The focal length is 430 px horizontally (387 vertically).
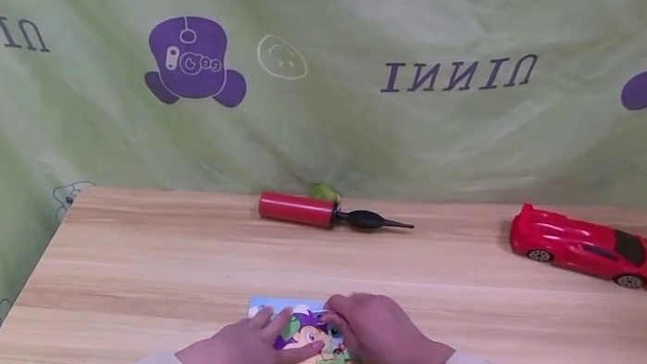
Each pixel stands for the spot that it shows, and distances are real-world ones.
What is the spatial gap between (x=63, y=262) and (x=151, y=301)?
17.4 centimetres

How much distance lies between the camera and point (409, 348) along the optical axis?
0.465m

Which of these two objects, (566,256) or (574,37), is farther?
(566,256)

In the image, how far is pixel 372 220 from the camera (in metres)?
0.707

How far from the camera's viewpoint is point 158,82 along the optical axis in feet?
1.856

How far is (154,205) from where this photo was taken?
2.351 feet

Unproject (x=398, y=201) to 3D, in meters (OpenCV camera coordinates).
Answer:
(0.124, 0.038, 0.759)

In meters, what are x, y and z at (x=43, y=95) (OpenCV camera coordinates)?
(-0.413, -0.143, 0.593)

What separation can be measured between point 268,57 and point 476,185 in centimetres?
39.3

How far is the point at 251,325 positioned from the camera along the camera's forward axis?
506mm

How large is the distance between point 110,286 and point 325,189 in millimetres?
382

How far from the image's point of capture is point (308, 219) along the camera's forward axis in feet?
2.319

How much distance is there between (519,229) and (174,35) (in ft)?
1.839

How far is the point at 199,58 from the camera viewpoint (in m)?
0.549

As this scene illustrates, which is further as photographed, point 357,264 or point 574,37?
point 357,264

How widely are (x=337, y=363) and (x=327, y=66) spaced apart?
409mm

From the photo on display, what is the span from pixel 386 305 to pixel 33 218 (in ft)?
1.944

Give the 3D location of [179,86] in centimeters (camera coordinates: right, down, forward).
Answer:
(-19.4, -14.2, 56.9)

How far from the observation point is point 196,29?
52.8 centimetres

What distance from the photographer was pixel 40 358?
48.6 centimetres
